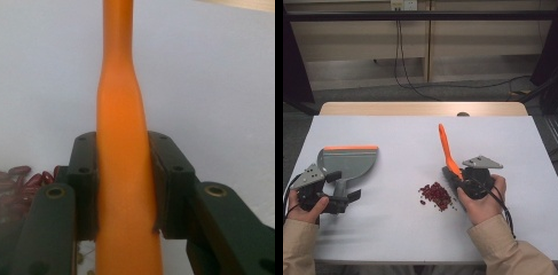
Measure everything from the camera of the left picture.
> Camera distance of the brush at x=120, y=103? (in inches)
3.3 inches.
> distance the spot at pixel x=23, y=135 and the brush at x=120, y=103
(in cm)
13.4 centimetres.
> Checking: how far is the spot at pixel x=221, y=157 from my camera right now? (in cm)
19.1 centimetres.
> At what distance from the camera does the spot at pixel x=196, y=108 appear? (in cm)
21.8 centimetres.
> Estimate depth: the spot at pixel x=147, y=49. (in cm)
26.3 centimetres.
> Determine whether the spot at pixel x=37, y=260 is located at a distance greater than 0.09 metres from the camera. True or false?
False.
